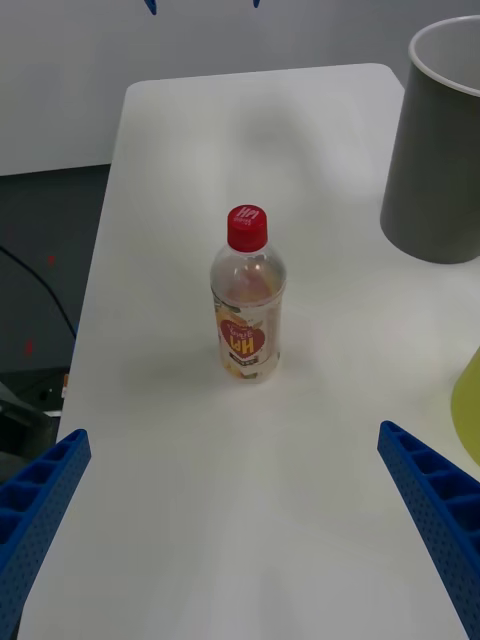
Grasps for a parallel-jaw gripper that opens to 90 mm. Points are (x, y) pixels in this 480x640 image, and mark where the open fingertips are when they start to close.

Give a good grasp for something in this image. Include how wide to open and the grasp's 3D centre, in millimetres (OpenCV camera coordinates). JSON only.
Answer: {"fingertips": [[205, 259], [284, 235]], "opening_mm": 69, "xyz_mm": [8, -61, 317]}

